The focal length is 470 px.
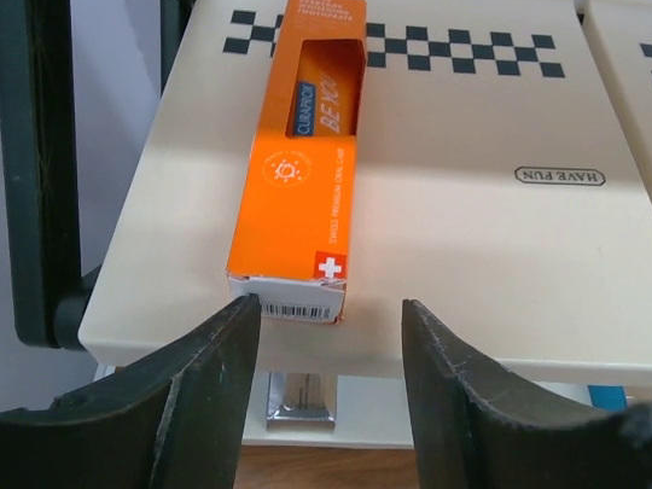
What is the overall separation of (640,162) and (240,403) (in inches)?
8.41

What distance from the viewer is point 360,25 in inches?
8.27

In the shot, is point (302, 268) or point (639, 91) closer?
point (302, 268)

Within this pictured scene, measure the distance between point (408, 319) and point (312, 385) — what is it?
20.5cm

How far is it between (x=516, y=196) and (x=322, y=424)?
0.664 feet

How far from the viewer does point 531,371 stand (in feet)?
0.546

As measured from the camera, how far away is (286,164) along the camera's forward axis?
16.3 centimetres

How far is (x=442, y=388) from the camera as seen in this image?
0.085 m

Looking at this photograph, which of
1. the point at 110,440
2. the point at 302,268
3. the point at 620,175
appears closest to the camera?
the point at 110,440

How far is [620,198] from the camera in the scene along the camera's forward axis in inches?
7.95

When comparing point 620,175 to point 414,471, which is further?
point 414,471

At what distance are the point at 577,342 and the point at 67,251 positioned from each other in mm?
190

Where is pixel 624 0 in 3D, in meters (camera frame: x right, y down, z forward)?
(0.190, -0.155, 0.280)

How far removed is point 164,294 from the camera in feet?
0.568

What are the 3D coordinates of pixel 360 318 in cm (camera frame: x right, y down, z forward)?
(1.3, 2.6, 17.0)

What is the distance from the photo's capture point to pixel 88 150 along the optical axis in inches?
15.64

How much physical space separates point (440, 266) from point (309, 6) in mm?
133

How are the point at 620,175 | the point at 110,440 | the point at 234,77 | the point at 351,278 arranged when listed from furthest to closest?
1. the point at 234,77
2. the point at 620,175
3. the point at 351,278
4. the point at 110,440

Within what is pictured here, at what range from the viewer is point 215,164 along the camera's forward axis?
0.205 meters

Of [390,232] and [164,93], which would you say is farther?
[164,93]

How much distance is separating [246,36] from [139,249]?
13.5 cm

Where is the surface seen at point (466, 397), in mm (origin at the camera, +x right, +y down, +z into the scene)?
(23, 25, 74)

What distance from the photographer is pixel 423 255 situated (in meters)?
0.185
